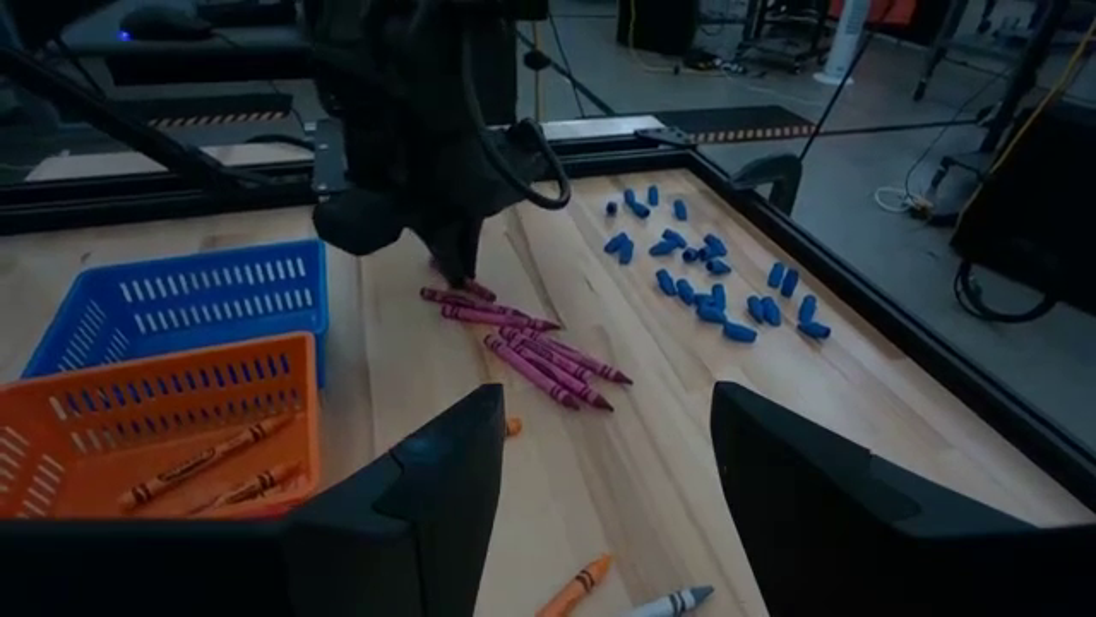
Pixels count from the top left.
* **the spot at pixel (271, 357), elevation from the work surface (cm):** 4.8
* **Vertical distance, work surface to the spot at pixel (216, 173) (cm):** 3.8
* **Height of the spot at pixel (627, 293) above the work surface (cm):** 0.0
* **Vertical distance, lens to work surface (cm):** 27.4
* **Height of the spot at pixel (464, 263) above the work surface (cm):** 2.1
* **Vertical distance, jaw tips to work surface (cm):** 19.3
